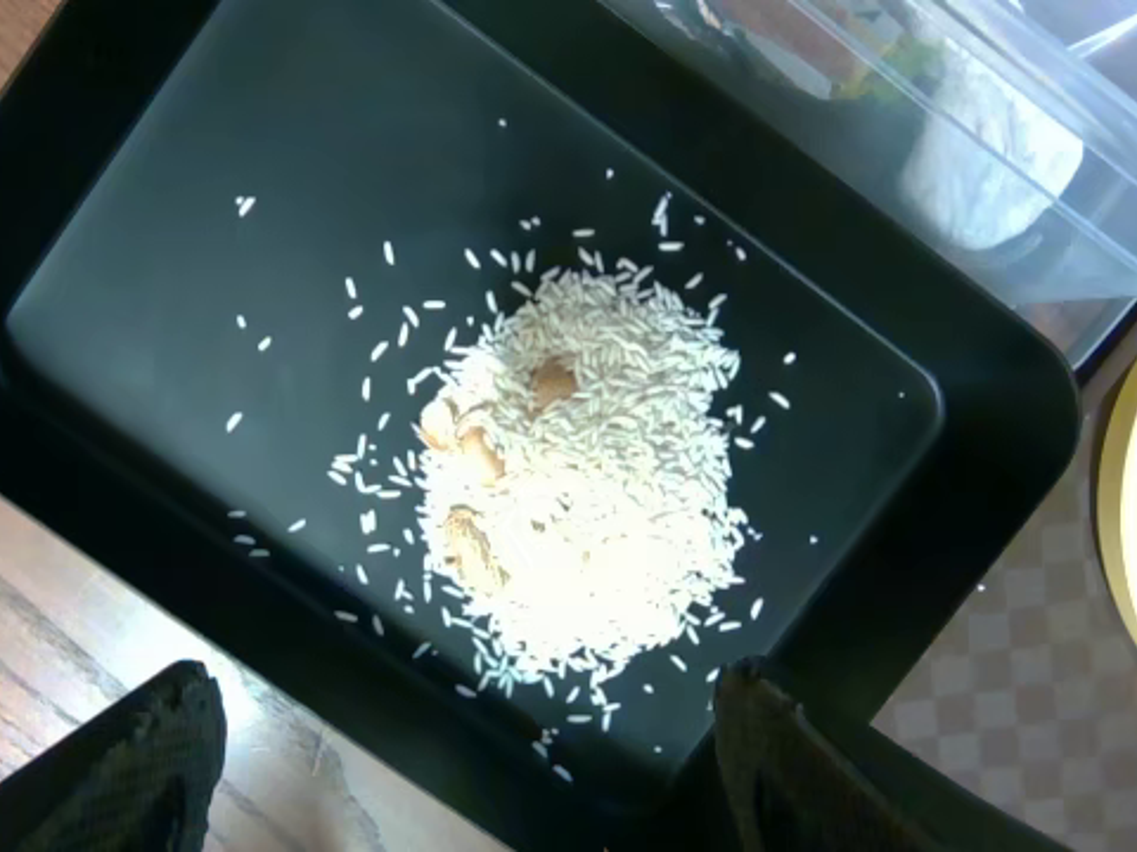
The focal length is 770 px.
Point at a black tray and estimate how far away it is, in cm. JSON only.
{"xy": [60, 356], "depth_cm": 22.7}
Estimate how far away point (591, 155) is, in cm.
22.3
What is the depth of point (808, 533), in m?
0.232
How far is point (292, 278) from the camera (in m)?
0.225
